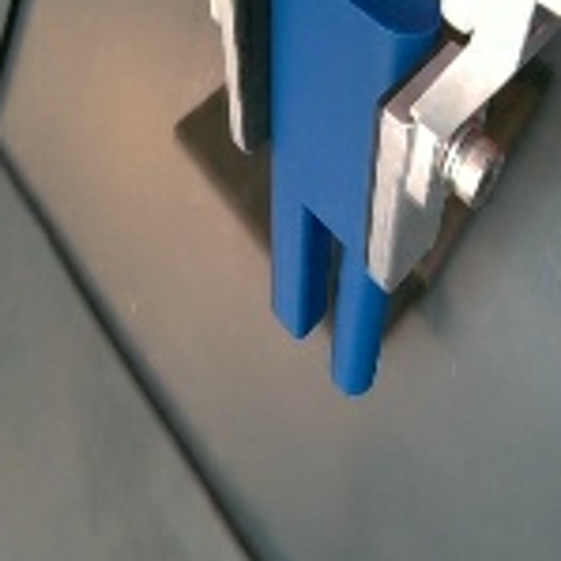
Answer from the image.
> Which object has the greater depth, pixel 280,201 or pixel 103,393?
pixel 103,393
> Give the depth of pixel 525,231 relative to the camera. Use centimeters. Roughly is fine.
about 22 centimeters
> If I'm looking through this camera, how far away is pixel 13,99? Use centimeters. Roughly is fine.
about 40 centimeters
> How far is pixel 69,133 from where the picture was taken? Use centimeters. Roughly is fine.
about 37 centimeters
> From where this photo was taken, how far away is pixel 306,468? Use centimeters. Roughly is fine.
about 29 centimeters
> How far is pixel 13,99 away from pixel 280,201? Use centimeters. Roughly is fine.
about 30 centimeters
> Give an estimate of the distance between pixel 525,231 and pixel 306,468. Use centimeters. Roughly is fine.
about 14 centimeters
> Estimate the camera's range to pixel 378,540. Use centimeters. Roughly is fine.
about 27 centimeters
